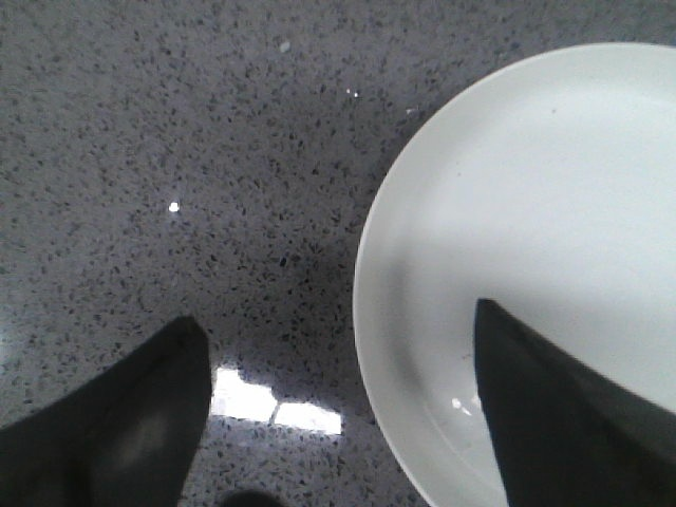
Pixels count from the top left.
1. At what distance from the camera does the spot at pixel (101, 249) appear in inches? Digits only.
8.1
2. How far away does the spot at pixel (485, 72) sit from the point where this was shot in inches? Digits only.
8.1
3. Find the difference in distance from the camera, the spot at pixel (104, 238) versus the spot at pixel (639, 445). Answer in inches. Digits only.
5.6
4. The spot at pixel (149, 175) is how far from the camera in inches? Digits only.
8.2
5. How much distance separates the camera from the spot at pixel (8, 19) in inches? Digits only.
8.8
